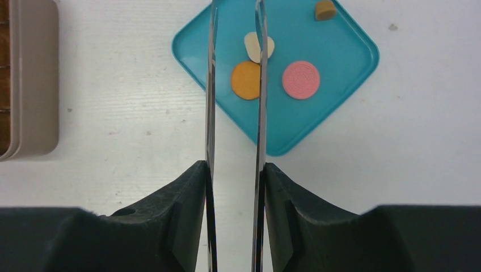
To place the teal plate at (x=331, y=43) at the orange cookie at (x=246, y=72), the robot would have to move it horizontally to the left in the image.
Measured along the camera's axes, the move that sends the pink cookie at (x=301, y=77) to where the orange cookie at (x=246, y=72) is comes to 6.5 cm to the left, 0.5 cm up and 0.7 cm back.
